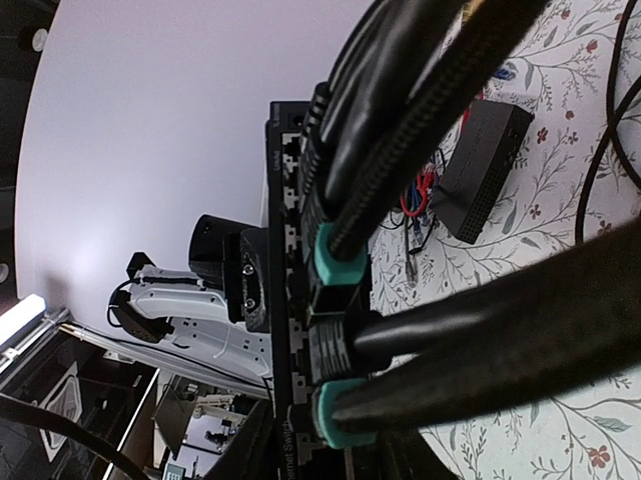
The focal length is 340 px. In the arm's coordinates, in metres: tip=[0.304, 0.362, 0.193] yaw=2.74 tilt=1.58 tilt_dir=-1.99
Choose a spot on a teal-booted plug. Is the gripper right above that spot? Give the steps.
Teal-booted plug: pixel (342, 440)
Spot straight below the gripper: (629, 426)
Offset right in the image ≈ 0.036 m (measured parallel to the ground, though from here the point appears left of the landing spot)
Offset up in the image ≈ -0.035 m
Image right, in the arm's axes = (cos(yaw), sin(yaw)) = (cos(2.74), sin(2.74)) = (-0.920, 0.391)
Image up, in the arm's axes = (-sin(yaw), cos(yaw)) = (-0.391, -0.920)
Move = offset right * image right + offset up * image up = 0.036 * (-0.920, 0.391) + (-0.035) * (-0.391, -0.920) = (-0.019, 0.046) m
New position = tip + move = (0.304, 0.362) + (-0.019, 0.046) = (0.285, 0.408) m
Distance to move = sqrt((-0.019)^2 + 0.046^2) = 0.050 m
Lined up (within 0.02 m)? 0.050 >= 0.02, so no
